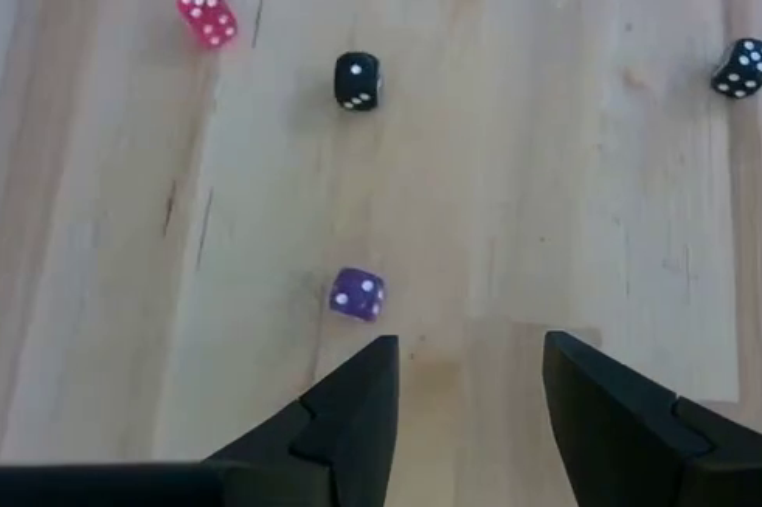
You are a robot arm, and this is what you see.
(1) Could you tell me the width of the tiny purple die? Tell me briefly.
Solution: The physical width of the tiny purple die comes out to 15 mm.
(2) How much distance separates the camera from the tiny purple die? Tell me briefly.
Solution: The tiny purple die has a depth from the camera of 147 mm.
